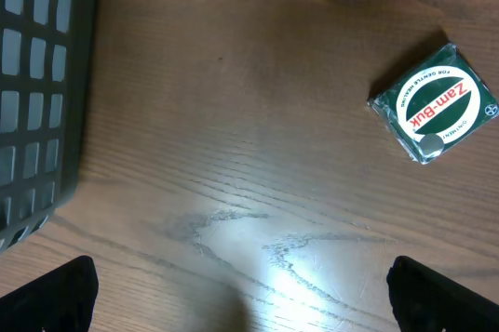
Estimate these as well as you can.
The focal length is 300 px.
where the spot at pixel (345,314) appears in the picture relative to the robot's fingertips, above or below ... below
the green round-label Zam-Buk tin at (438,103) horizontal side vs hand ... right
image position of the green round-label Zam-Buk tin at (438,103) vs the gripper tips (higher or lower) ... higher
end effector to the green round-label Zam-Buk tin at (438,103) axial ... 14.3 centimeters
